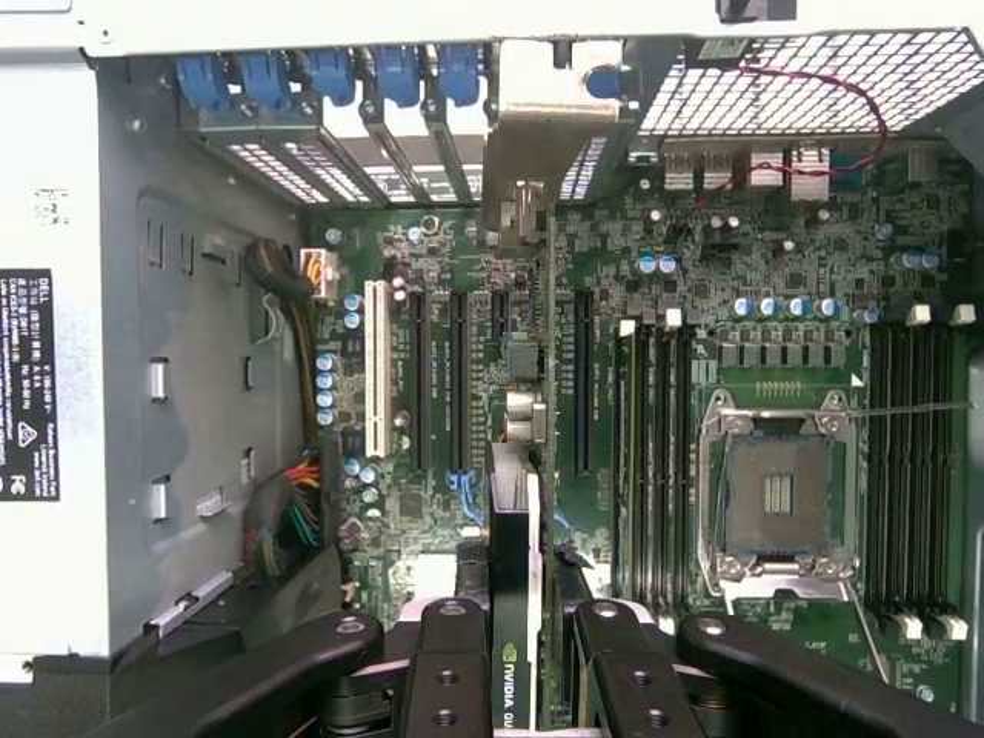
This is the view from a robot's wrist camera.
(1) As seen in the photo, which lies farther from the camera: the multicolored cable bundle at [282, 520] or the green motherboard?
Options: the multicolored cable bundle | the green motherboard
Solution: the green motherboard
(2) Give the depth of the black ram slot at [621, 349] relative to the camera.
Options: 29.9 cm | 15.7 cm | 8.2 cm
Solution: 29.9 cm
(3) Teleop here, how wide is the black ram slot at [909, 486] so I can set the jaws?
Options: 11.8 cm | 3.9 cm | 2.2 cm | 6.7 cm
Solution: 3.9 cm
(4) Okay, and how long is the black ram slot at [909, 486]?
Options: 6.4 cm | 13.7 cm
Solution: 13.7 cm
